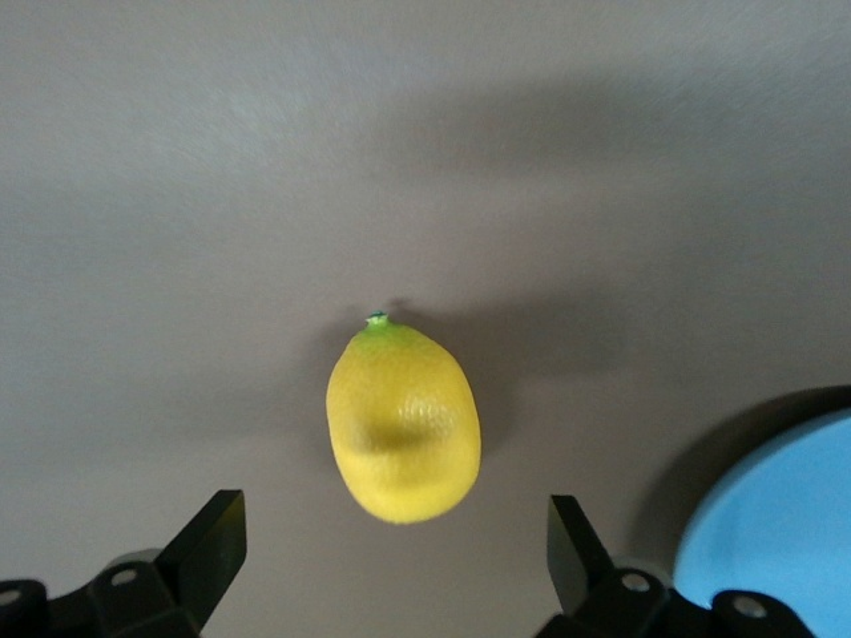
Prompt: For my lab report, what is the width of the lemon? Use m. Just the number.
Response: 0.058

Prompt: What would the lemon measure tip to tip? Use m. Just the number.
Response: 0.086

